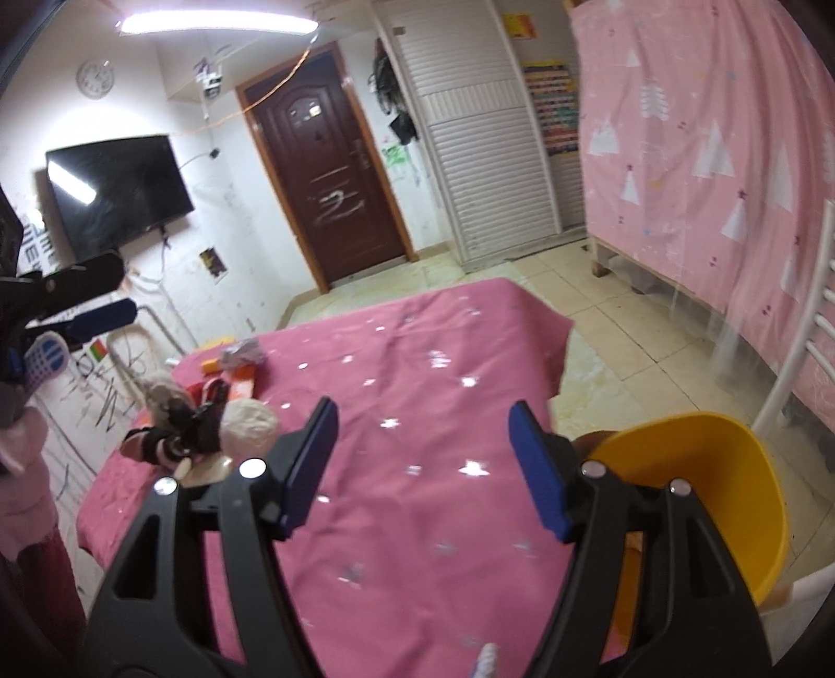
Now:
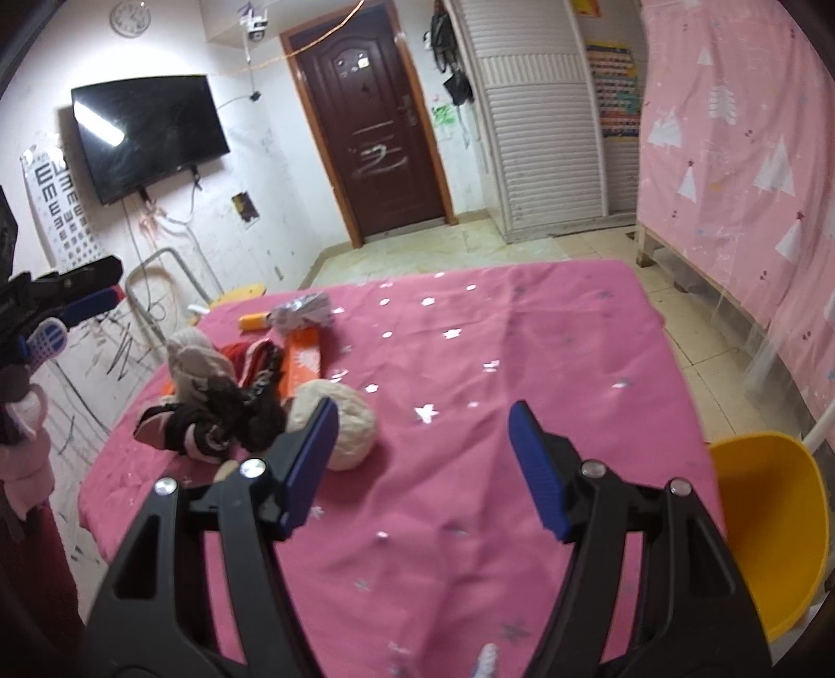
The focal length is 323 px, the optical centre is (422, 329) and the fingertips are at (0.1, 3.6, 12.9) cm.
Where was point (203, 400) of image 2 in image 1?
[166, 417]
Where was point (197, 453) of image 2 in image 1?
[165, 460]
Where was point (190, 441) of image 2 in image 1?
[160, 451]
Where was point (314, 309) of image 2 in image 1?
[248, 349]
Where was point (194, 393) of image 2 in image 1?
[161, 414]
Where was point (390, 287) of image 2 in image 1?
[311, 328]
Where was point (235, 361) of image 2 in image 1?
[195, 395]
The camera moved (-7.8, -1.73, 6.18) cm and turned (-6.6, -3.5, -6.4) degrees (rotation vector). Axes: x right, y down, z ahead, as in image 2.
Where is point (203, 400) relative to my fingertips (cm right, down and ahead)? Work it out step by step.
In image 1: (166, 417)
Lens distortion: too large to triangulate
Estimated depth ≈ 21.0 cm
Right of the camera ≈ -17.6 cm
Down from the camera ≈ 5.7 cm
From the fingertips = (right, down, depth) - fingertips = (-17.6, 5.7, 21.0) - (0.1, 3.6, 12.9) = (-17.7, 2.1, 8.1) cm
Between the fingers? no
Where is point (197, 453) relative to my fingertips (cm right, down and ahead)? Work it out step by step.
In image 1: (165, 460)
Lens distortion: too large to triangulate
Estimated depth ≈ 17.0 cm
Right of the camera ≈ -15.6 cm
Down from the camera ≈ 8.6 cm
From the fingertips = (right, down, depth) - fingertips = (-15.6, 8.6, 17.0) - (0.1, 3.6, 12.9) = (-15.7, 5.0, 4.1) cm
Between the fingers? no
